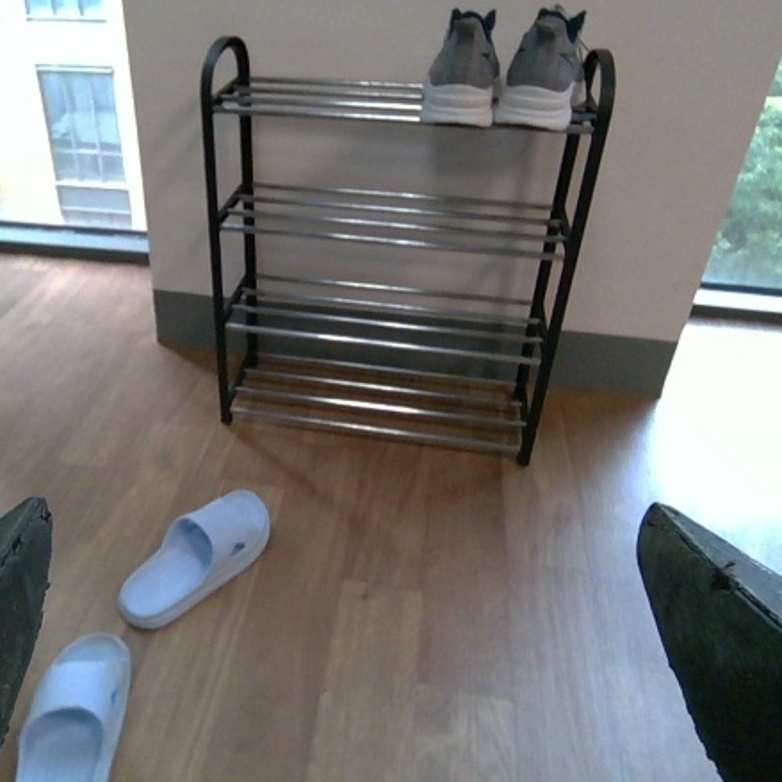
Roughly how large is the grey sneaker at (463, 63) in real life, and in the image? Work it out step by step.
Real span ≈ 12.1 cm
Edge pixels: (456, 122), (470, 10)
Span in the image = sqrt((470 - 456)^2 + (122 - 10)^2) = 113 px
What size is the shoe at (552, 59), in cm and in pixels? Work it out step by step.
Real span ≈ 11.8 cm
Edge pixels: (535, 126), (565, 14)
Span in the image = sqrt((565 - 535)^2 + (126 - 14)^2) = 116 px
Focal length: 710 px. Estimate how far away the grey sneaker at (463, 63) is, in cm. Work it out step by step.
Distance from the camera = focal length * real span / span in the image = 710 * 12.1 / 113 = 76.0 cm
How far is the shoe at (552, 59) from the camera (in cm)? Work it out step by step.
Distance from the camera = focal length * real span / span in the image = 710 * 11.8 / 116 = 72.2 cm
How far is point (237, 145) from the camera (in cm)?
105.3
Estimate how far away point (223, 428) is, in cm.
101.2
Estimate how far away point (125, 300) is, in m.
1.367
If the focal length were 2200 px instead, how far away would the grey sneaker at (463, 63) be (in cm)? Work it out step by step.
Distance from the camera = focal length * real span / span in the image = 2200 * 12.1 / 113 = 235.6 cm
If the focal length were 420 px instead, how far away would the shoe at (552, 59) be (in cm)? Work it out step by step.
Distance from the camera = focal length * real span / span in the image = 420 * 11.8 / 116 = 42.7 cm
